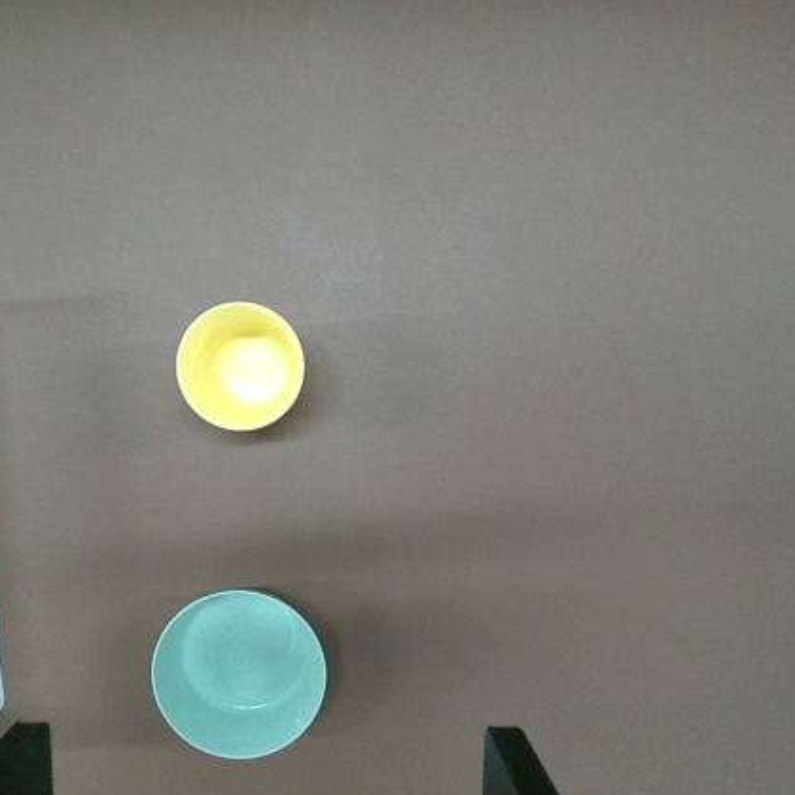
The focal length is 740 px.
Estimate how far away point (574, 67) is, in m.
0.489
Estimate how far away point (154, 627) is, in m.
0.544
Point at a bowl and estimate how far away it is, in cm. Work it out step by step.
Position in the image: (239, 659)
Edge pixels: (152, 673), (326, 673)
Apparent size = 326 - 152 = 174 px
True size: about 12.3 cm
Distance from the camera = focal length * true size / apparent size = 740 * 12.3 / 174 = 52.3 cm
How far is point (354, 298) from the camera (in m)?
0.510
